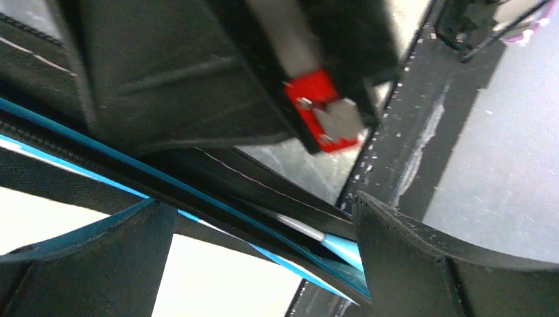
From where the picture was taken, pixel (73,239) is about 8 centimetres away.
Pixel (350,198) is at a depth of 35 centimetres.
When pixel (217,122) and pixel (556,164) are compared by camera distance, the farther is pixel (556,164).
Straight-line distance, pixel (73,239) to pixel (350,198): 31 centimetres.
The range from the camera to pixel (215,41) is 6 centimetres.
